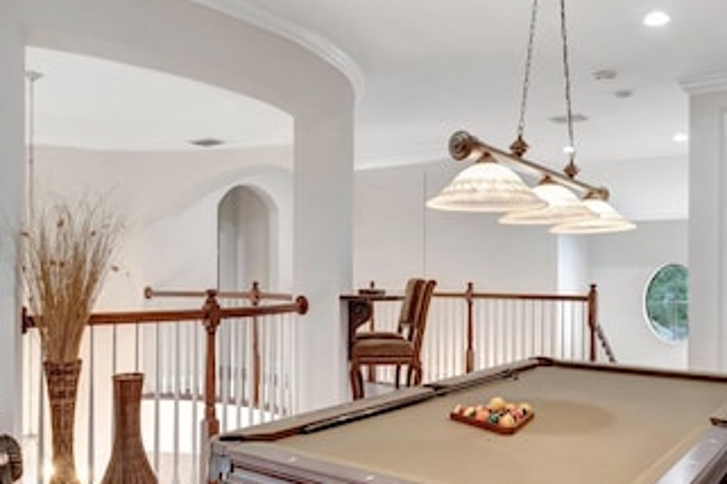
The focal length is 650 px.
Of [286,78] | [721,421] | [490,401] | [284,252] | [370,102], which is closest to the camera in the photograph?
[721,421]

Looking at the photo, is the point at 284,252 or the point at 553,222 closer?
the point at 553,222

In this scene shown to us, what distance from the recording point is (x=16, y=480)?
280cm

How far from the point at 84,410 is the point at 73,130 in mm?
2772

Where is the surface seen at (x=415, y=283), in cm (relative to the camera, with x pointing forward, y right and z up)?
(518, 44, -34)

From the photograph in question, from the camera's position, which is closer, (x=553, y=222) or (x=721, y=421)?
(x=721, y=421)

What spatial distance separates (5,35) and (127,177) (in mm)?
4926

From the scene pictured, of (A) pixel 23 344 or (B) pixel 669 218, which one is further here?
(B) pixel 669 218

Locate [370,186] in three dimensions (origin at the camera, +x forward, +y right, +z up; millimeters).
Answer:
(8520, 132, 700)

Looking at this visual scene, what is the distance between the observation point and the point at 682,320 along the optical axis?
9.04 m

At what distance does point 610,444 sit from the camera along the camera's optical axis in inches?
73.4

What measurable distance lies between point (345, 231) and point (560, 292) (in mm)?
4311

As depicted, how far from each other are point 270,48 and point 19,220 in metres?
1.65

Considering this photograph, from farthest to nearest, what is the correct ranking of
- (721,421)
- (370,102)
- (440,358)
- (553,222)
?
(440,358) → (370,102) → (553,222) → (721,421)

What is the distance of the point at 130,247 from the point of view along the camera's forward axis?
306 inches

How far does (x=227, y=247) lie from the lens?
10.3m

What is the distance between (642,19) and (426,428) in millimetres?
2658

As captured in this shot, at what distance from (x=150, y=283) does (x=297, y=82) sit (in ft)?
18.4

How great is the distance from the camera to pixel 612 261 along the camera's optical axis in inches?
362

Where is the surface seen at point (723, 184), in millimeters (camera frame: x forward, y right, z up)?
(4283, 2501, 399)

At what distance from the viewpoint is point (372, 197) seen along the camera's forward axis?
8549mm

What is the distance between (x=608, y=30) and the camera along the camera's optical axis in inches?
145

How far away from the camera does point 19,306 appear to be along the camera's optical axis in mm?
2943
